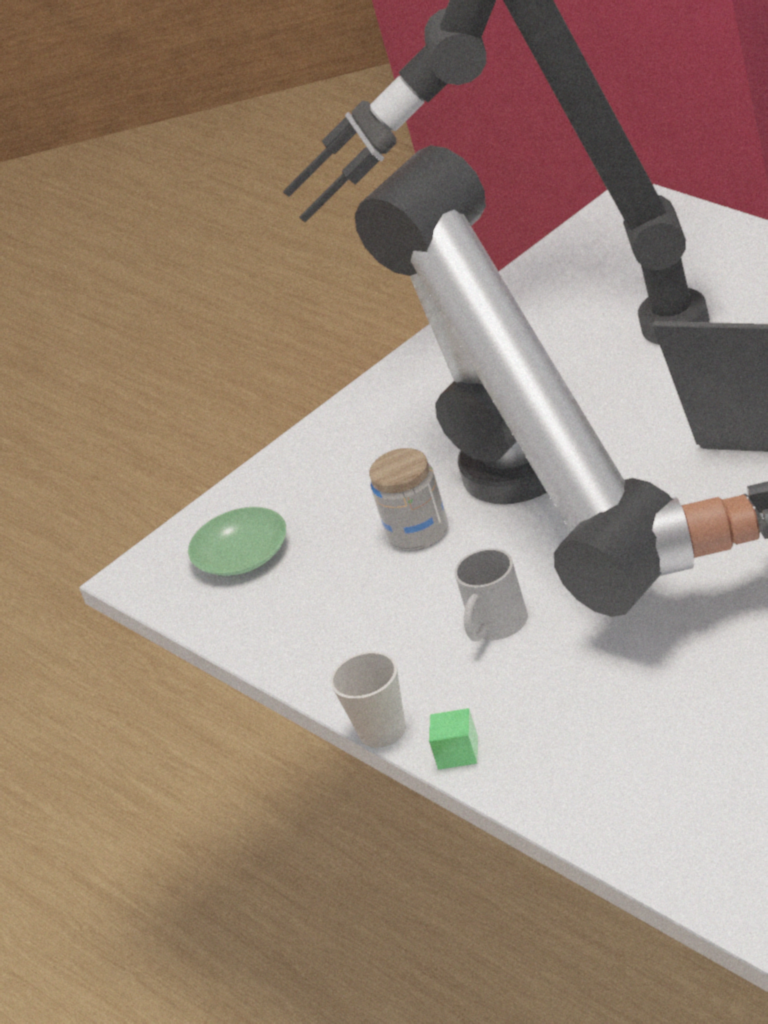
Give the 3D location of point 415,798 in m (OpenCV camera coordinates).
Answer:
(0.045, 0.412, 3.969)

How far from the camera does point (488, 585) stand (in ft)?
10.071

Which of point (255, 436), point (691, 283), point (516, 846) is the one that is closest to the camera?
point (516, 846)

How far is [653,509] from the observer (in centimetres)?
297.3

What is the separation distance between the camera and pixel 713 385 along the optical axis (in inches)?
125.76

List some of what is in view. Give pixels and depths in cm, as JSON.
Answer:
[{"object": "cup", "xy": [371, 697], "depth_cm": 296.7}, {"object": "jar", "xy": [408, 499], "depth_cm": 323.1}]

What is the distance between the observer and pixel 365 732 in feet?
9.875

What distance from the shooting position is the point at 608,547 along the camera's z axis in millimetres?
2936

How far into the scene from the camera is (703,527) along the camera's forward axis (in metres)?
2.974

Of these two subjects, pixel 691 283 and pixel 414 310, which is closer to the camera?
pixel 691 283

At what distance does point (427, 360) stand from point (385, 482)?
40.5cm

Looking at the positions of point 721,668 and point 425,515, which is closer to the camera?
point 721,668

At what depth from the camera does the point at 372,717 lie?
2988mm

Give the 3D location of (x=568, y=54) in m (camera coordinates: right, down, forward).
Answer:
(0.217, -0.538, 3.246)

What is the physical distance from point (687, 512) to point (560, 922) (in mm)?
915

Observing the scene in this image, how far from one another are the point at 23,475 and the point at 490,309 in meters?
1.964

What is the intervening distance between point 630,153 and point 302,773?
1176 mm

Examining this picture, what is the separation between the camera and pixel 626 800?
2864 millimetres
